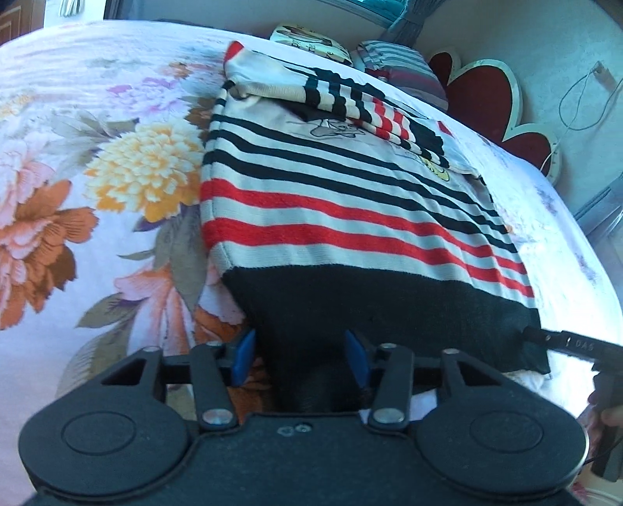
The camera is separated from the bed at (96, 156) by one hundred seventy-five millimetres.
In camera coordinates, the point at (231, 120) has a depth of two hundred fifty-one millimetres.
As the crow flies, the small striped sweater at (349, 202) to the bed at (96, 156) is two hundred twenty-three millimetres.
The distance from the camera to the point at (511, 76) is one thousand eighty-three millimetres.
The point at (405, 41) sits one thousand five hundred seventy-nine millimetres from the camera.
The camera depth at the small striped sweater at (349, 202) is two hundred fifty-four millimetres.
